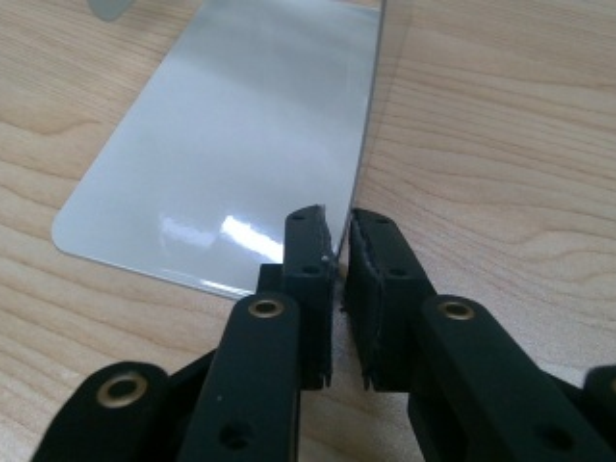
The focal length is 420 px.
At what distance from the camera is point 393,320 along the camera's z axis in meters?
0.074

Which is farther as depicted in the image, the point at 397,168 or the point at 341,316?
the point at 397,168

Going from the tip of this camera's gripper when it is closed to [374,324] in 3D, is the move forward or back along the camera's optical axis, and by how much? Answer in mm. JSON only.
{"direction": "back", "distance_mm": 36}

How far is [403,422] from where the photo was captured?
0.310ft

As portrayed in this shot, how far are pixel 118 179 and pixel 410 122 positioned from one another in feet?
0.321

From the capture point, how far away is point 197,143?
0.457 feet

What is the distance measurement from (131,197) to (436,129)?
0.100 m

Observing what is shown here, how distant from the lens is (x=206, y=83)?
0.154 m

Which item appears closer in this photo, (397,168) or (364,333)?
(364,333)

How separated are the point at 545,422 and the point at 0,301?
129mm

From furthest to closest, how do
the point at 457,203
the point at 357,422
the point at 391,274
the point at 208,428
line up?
the point at 457,203
the point at 357,422
the point at 391,274
the point at 208,428

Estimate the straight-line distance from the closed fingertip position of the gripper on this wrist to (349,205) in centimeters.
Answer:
1.9

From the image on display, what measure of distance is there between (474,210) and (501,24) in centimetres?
9.4

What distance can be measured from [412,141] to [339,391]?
8.2cm

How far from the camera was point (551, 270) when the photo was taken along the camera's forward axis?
0.113 meters

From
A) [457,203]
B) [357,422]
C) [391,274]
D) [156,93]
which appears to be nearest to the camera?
[391,274]

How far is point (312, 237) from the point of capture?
0.087m

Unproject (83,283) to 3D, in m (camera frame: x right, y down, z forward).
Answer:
(-0.062, 0.015, 0.114)

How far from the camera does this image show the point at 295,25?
170 millimetres

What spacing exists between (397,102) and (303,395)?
102 mm

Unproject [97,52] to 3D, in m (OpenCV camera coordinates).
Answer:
(-0.085, -0.072, 0.166)

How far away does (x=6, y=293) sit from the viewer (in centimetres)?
11.3

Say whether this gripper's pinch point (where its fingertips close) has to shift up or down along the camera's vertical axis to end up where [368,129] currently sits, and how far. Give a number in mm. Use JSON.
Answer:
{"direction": "up", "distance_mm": 40}

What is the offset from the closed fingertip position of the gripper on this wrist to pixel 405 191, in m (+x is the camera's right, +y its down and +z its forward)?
(0.022, -0.018, 0.014)

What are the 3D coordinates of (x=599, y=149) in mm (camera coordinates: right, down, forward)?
(93, -26, 134)

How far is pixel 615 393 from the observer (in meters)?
0.054

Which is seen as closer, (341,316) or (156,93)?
(341,316)
